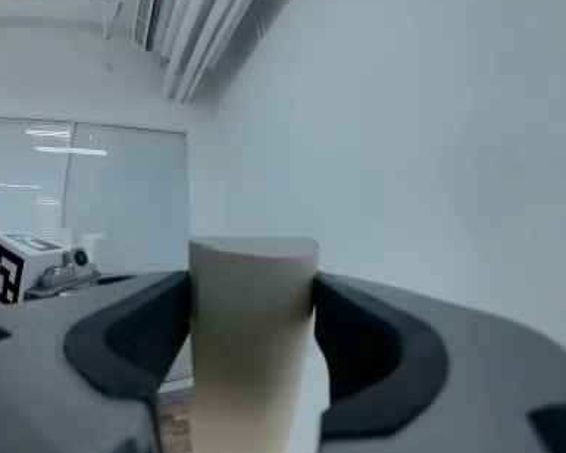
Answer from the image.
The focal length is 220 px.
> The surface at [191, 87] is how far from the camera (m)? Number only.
1.65
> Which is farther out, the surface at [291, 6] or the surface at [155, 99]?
surface at [155, 99]
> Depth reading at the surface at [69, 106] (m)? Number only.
1.22
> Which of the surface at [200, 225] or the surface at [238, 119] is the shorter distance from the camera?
surface at [238, 119]
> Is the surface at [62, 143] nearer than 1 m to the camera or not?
no
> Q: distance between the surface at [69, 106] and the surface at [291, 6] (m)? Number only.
1.99
